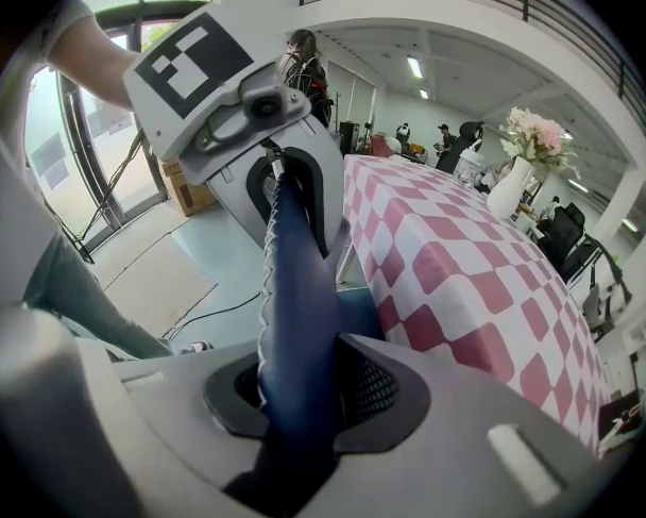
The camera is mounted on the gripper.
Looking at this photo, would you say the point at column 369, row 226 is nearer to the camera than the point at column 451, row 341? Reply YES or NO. NO
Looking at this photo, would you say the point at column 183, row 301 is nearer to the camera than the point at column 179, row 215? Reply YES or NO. YES
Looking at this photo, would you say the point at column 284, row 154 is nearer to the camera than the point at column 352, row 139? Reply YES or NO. YES
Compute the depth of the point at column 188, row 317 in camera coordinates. About 76.6 centimetres
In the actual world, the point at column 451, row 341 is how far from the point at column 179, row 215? About 227.0 centimetres
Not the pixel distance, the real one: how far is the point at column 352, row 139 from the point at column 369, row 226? About 431.7 centimetres
